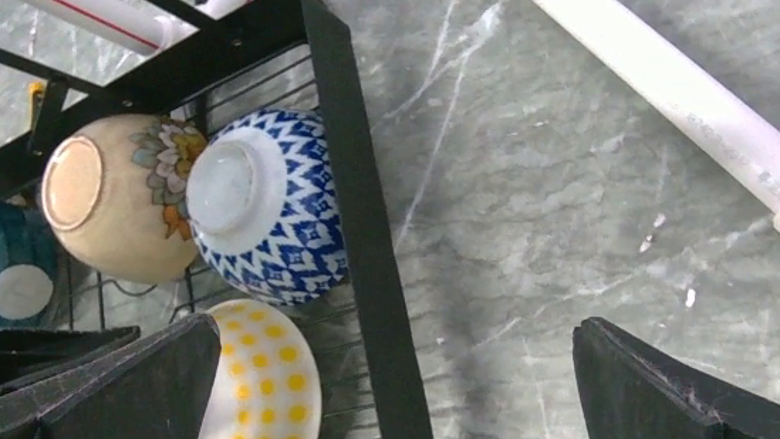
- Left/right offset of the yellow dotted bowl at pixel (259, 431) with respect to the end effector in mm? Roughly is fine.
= left by 73
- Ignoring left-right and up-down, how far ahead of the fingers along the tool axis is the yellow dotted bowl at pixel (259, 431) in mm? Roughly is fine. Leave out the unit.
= 45
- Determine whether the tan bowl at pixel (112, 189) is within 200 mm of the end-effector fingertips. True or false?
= false
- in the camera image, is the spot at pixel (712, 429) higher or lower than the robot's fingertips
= lower
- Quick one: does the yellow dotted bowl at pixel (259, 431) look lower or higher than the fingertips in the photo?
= lower
